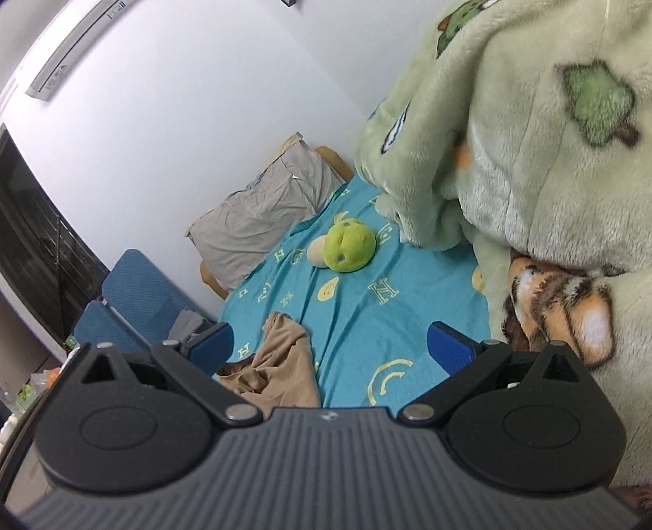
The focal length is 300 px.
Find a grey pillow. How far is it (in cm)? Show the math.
Pixel: (234, 236)
Edges: (205, 263), (321, 158)
Apparent size = √((321 − 205)² + (263 − 158)²) = 156 px
Physical size ≈ 68.1 cm
Distance = focal length × physical size ÷ apparent size = 300 × 68.1 ÷ 156 = 131.0 cm
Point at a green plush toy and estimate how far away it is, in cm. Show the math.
Pixel: (347, 247)
Edges: (328, 231), (359, 268)
Apparent size = √((359 − 328)² + (268 − 231)²) = 48 px
Physical size ≈ 11.3 cm
Distance = focal length × physical size ÷ apparent size = 300 × 11.3 ÷ 48 = 70.6 cm
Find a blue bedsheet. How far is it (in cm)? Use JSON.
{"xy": [367, 319], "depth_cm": 50.1}
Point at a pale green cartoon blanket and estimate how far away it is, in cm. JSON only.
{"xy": [544, 87], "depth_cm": 12.5}
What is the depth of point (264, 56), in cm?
119.9
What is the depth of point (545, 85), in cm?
12.3
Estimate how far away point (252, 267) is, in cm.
122.7
